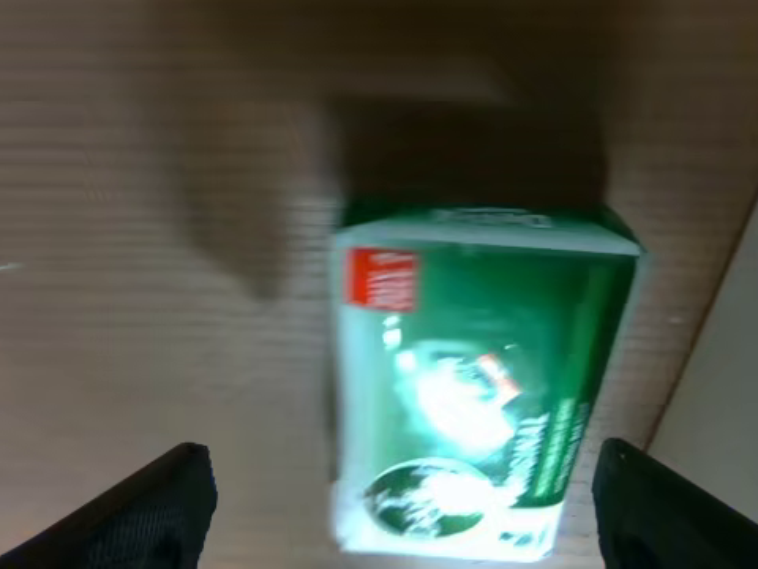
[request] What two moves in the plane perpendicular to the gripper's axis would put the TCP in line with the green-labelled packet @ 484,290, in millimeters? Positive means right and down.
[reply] [17, -33]
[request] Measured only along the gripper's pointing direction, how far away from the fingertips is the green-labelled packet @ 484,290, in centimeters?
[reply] 0.7
